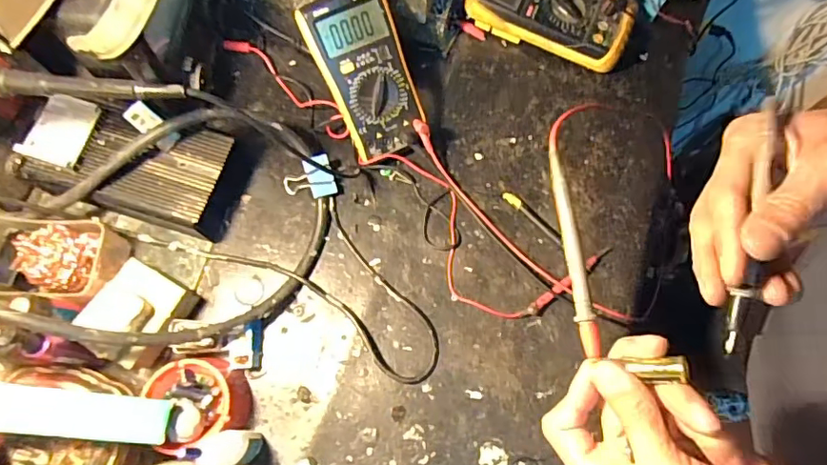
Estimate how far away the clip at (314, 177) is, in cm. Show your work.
Edges: (282, 181), (338, 181)
True size ≈ 5.9 cm
Size in pixels = 338 - 282 = 56 px
Focal length ≈ 540 px
Depth = focal length · true size / size in pixels = 540 · 5.9 / 56 = 56.9 cm
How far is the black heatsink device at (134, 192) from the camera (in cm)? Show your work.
Edges: (14, 145), (214, 195)
True size ≈ 20.9 cm
Size in pixels = √((214 - 14)² + (195 - 145)²) = 206 px
Depth = focal length · true size / size in pixels = 540 · 20.9 / 206 = 54.8 cm
